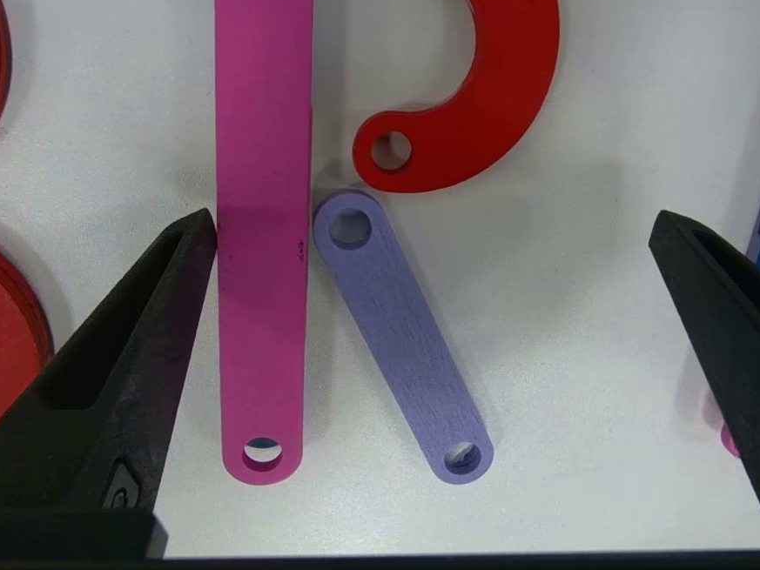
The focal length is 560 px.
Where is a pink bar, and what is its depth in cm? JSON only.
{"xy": [264, 10], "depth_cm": 11.3}
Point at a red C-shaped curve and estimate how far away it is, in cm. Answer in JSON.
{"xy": [465, 132], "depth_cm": 13.0}
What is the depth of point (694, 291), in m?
0.103
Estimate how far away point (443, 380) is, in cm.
14.5
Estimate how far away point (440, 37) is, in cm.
12.9
